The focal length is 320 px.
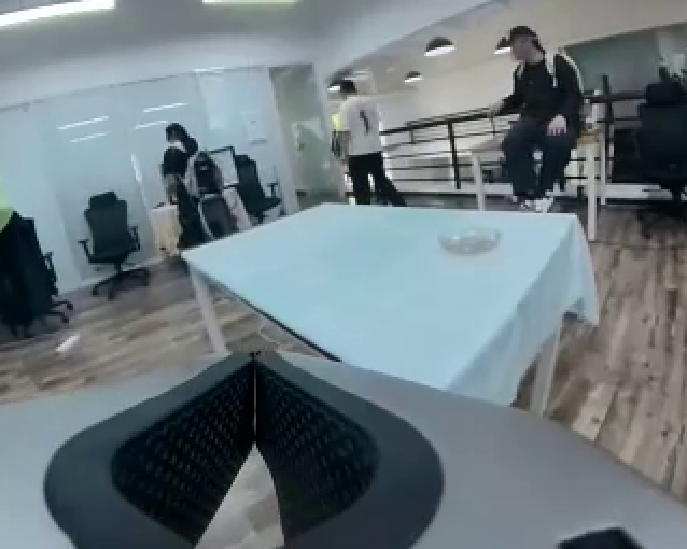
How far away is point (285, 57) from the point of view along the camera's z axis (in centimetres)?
412.3

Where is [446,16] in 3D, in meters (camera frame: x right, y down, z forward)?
(1.316, -2.739, 2.915)

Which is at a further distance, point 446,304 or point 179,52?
point 179,52

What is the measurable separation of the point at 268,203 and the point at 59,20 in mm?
3700

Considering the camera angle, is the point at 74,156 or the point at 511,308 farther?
the point at 74,156

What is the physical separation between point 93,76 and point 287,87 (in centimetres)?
296.8

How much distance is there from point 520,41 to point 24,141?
502.7 cm

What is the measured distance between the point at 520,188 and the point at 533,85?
767mm

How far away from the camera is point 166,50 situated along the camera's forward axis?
309.1cm

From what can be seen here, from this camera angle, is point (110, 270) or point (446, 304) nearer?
point (446, 304)

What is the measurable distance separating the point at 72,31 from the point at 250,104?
2.646 metres

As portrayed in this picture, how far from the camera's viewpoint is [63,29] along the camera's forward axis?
219.6 cm

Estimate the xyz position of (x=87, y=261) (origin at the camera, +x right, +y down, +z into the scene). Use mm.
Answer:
(-3046, 1, 3204)

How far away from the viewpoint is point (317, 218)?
141.2 centimetres

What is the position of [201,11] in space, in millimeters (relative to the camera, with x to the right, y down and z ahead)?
(-1807, -3513, 3152)

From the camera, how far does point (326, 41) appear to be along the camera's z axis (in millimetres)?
4274

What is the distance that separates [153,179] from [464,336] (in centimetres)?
408.7

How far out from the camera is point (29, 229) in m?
1.965

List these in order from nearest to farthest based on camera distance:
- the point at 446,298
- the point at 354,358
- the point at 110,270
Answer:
the point at 354,358 < the point at 446,298 < the point at 110,270

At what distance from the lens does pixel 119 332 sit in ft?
7.446

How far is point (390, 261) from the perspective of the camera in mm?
884

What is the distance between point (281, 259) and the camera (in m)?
1.029

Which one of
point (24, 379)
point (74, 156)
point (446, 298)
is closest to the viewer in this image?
point (446, 298)
